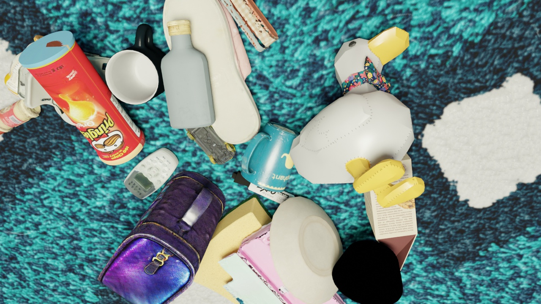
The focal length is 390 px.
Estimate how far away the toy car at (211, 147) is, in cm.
70.4
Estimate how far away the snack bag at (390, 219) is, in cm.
69.0
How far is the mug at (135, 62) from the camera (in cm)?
63.2
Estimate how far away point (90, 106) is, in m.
0.58
